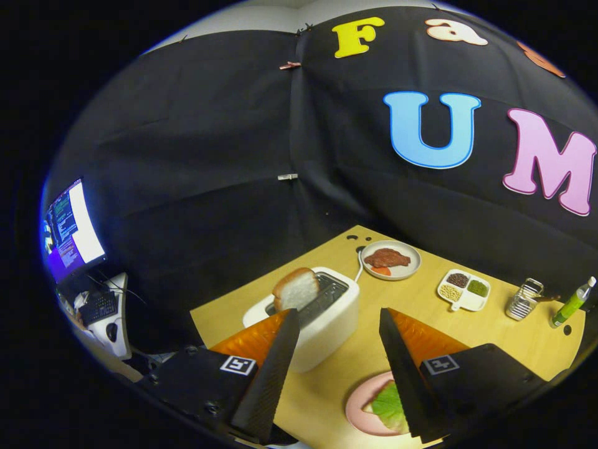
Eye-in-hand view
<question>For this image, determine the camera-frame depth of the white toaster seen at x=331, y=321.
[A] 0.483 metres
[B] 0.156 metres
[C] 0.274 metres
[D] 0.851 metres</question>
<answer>[C]</answer>
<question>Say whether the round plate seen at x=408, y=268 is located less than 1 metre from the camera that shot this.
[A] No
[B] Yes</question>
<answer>[B]</answer>
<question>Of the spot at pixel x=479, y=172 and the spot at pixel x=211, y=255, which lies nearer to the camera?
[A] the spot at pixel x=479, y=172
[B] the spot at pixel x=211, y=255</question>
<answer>[A]</answer>
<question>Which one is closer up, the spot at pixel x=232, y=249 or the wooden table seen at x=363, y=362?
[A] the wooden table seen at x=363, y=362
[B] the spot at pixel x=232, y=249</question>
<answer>[A]</answer>
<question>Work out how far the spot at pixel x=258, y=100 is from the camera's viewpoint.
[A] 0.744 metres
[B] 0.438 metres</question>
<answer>[A]</answer>
